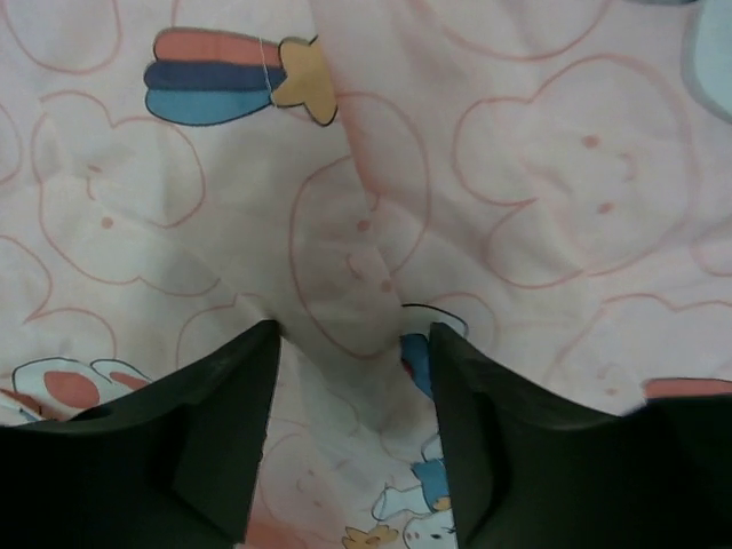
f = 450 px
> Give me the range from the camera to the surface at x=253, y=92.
~12.1 cm
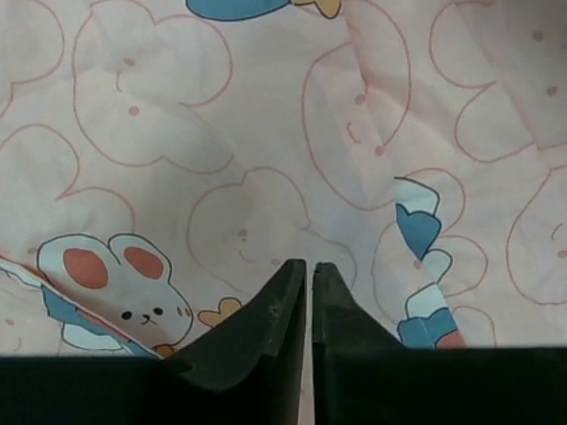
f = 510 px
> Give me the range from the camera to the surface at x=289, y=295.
~11.6 cm
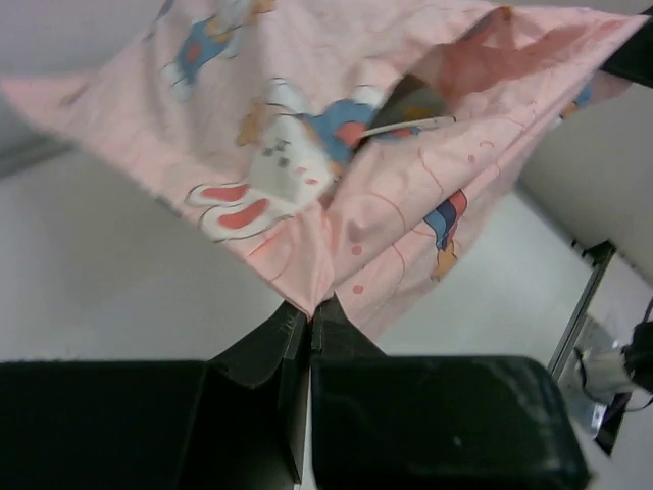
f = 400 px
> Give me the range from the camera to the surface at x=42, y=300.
~42.7 cm
